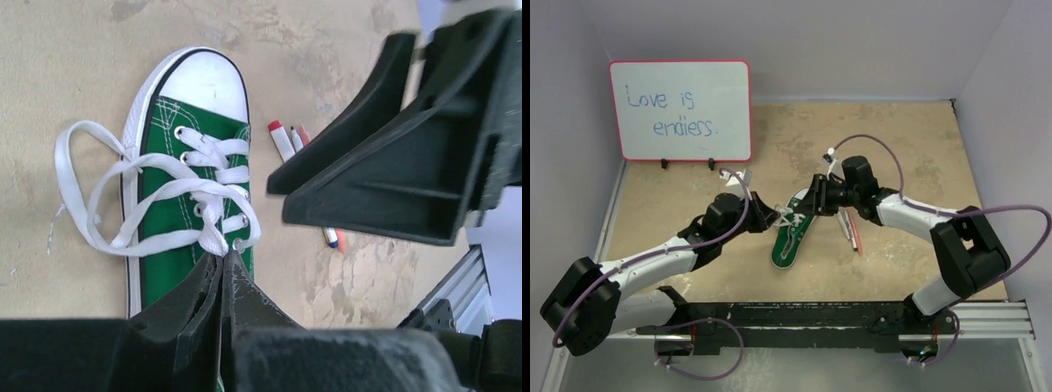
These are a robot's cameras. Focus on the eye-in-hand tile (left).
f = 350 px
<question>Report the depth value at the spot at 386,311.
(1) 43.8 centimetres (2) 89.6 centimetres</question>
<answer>(1)</answer>
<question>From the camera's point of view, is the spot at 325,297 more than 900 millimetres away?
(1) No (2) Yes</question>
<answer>(1)</answer>
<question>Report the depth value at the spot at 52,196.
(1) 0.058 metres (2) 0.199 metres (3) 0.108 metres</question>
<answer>(2)</answer>
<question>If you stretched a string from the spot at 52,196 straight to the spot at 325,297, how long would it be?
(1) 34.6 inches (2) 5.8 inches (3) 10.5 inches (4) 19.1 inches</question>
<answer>(3)</answer>
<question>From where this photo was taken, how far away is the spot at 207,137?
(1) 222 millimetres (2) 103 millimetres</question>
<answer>(1)</answer>
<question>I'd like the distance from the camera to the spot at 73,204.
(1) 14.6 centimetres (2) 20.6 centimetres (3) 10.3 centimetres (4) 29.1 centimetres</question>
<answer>(2)</answer>
